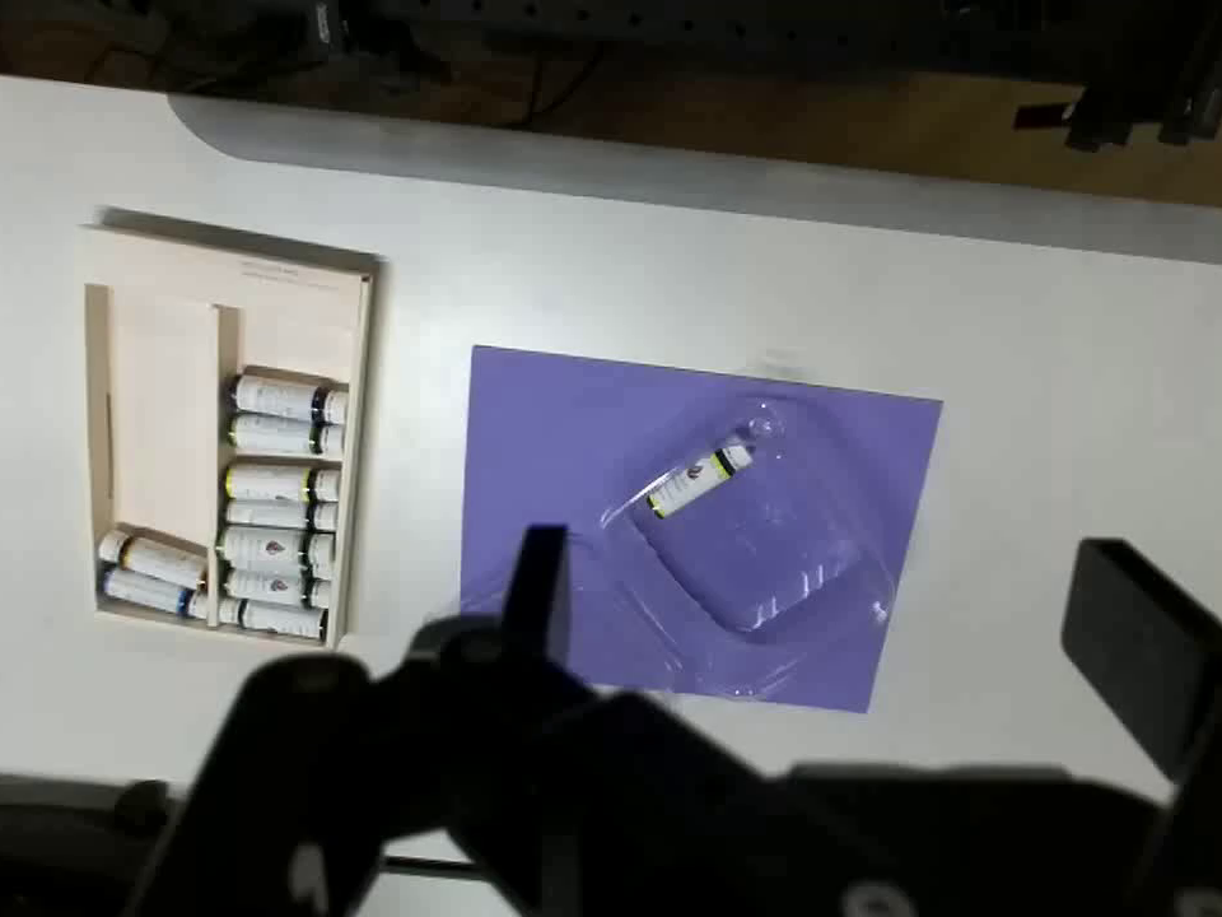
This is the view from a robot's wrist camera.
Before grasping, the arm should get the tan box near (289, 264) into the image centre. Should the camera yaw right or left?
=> Left.
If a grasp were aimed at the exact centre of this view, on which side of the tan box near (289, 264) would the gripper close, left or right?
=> Right.
